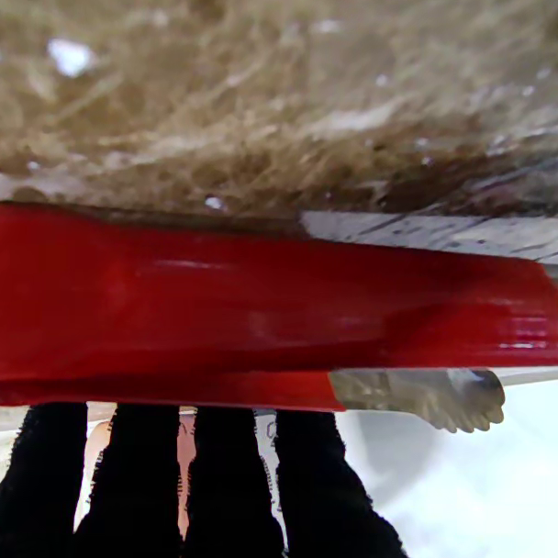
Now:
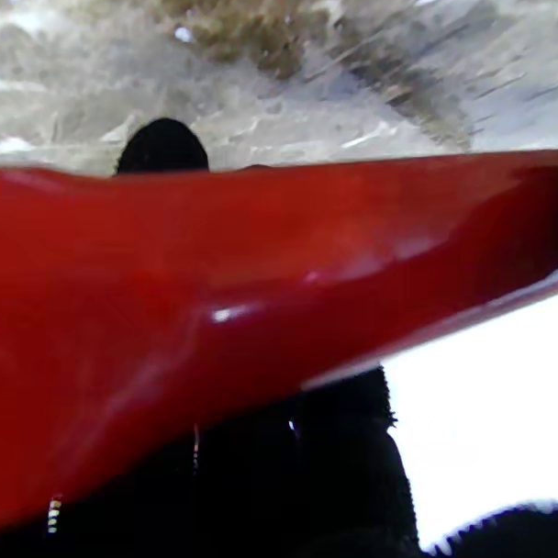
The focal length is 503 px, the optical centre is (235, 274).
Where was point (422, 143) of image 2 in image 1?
hidden
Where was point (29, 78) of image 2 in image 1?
hidden
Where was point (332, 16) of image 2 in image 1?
[376, 194]
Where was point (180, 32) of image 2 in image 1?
[211, 201]
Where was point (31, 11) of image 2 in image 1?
[50, 177]
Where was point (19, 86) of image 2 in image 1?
hidden
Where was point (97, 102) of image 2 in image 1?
hidden
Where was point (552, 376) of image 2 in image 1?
out of view
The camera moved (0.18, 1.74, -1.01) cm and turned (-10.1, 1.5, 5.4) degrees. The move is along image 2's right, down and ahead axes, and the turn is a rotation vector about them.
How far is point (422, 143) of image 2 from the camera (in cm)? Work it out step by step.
Match in image 1: hidden, so can't triangulate
Estimated depth ≈ 17.0 cm
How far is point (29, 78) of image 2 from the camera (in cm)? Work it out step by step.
Match in image 1: hidden, so can't triangulate
Estimated depth ≈ 9.3 cm
